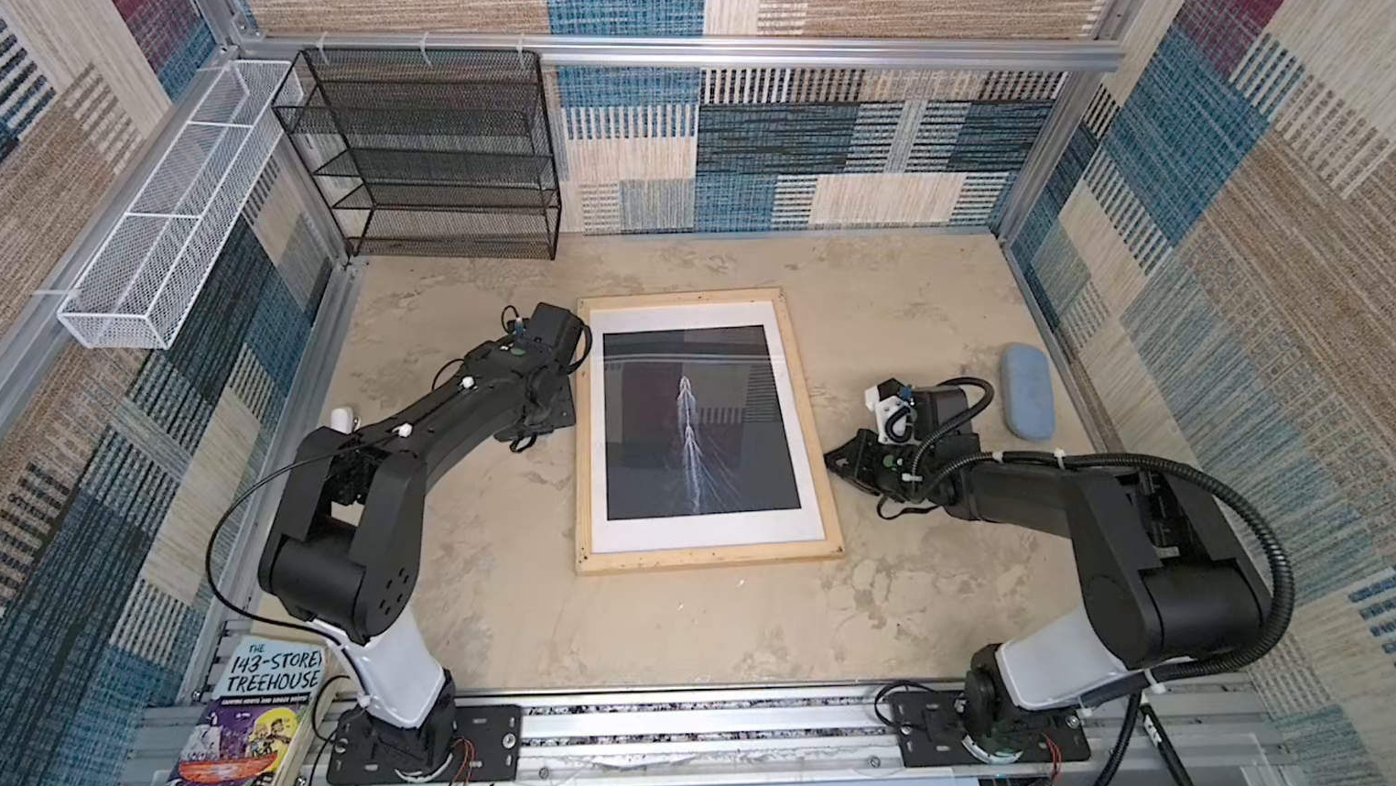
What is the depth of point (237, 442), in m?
0.96
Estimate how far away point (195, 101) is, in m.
0.85
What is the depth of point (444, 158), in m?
1.14
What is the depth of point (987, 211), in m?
1.25
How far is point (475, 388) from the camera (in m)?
0.62
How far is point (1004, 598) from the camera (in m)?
0.85
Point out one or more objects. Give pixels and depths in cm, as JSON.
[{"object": "black wire shelf rack", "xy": [416, 152], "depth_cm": 112.8}, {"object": "white wire mesh basket", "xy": [143, 289], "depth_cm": 71.5}, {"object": "colourful treehouse book", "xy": [264, 700], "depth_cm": 75.9}]
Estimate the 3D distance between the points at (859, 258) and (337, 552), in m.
0.97
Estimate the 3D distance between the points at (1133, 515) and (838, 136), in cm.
77.0
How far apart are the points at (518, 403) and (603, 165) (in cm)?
60.2
